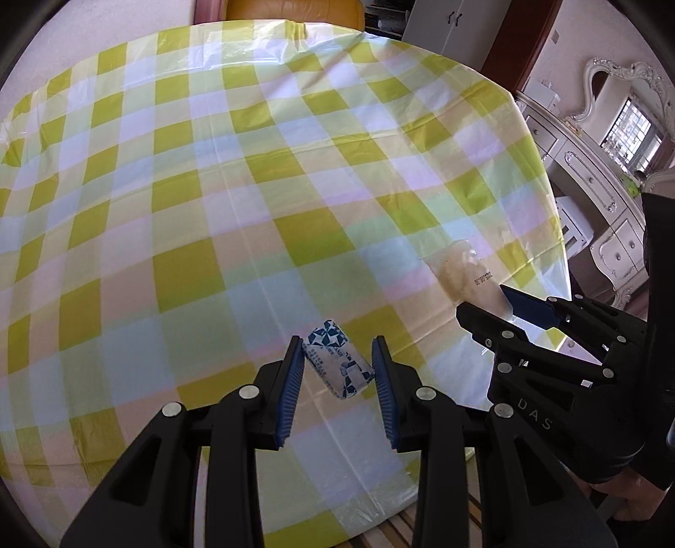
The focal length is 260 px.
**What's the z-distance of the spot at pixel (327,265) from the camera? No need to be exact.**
about 21 cm

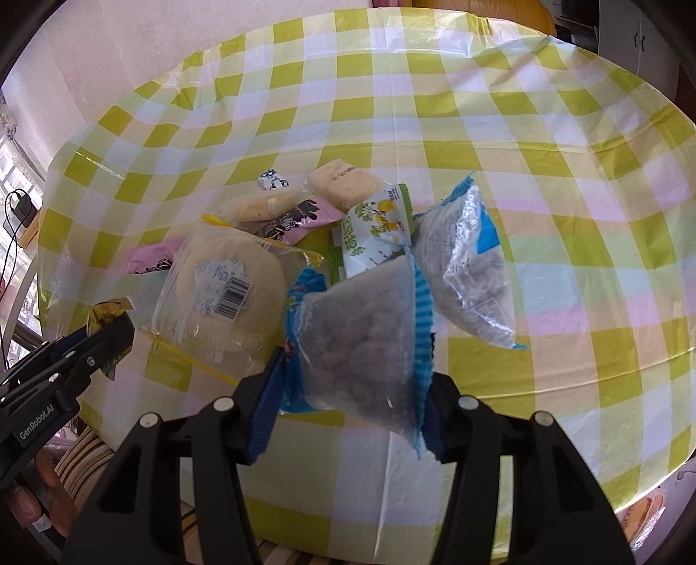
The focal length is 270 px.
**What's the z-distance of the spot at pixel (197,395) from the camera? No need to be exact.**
about 15 cm

